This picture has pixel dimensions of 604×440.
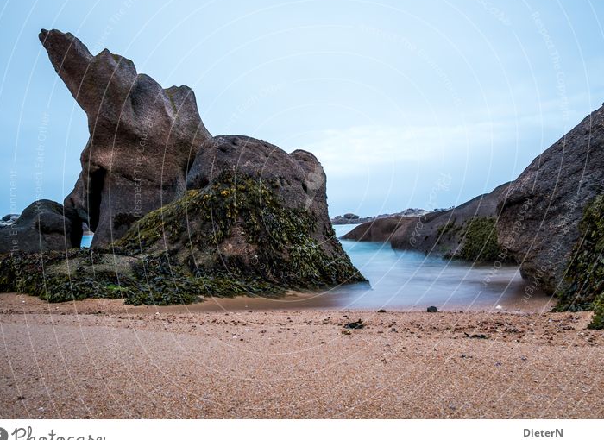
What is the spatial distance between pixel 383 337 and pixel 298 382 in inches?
67.3

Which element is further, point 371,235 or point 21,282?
point 371,235

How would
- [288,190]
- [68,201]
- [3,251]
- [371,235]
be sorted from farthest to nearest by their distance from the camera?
[371,235]
[68,201]
[3,251]
[288,190]

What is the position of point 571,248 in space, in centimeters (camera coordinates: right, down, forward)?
(426, 46, 787)

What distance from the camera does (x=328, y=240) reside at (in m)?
12.6

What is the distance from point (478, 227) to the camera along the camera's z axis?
694 inches

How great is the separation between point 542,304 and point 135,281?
6.70 m

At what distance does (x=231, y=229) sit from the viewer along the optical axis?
10583 millimetres

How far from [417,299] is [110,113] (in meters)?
11.9

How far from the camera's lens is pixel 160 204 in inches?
685

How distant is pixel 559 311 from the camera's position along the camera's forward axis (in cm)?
690

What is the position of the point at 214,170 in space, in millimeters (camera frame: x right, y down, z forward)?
(-2062, -1170, 11900)

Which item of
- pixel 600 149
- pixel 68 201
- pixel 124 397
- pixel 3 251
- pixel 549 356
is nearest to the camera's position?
pixel 124 397

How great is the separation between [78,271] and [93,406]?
22.2 feet

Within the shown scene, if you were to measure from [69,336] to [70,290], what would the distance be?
388 cm

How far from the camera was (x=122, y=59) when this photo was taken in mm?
16596

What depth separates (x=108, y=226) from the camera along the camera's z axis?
16727 mm

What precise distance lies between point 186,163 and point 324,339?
46.8ft

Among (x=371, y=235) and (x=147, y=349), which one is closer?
(x=147, y=349)

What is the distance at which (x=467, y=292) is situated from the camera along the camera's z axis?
9.87 metres

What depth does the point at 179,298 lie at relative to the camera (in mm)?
8445

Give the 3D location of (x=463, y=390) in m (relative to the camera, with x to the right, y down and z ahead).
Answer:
(0.96, 1.01, 2.99)

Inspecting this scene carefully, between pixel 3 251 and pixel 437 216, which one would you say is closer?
pixel 3 251
